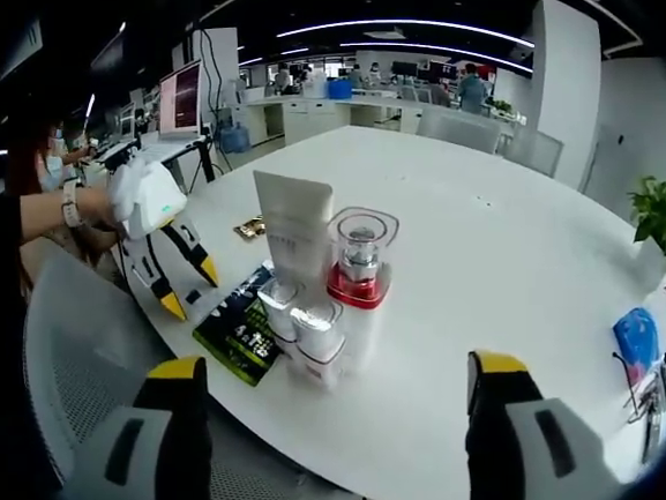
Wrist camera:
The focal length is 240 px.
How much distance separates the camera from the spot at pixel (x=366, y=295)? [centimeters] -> Approximately 14.6 cm.
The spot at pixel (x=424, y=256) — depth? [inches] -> Approximately 14.0 in.
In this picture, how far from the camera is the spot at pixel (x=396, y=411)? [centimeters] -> Approximately 18.7 cm.
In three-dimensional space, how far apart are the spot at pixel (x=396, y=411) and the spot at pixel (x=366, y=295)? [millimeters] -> Approximately 138 mm.
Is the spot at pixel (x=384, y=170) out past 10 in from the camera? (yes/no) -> Yes.
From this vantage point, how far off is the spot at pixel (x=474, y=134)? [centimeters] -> Approximately 91.7 cm.
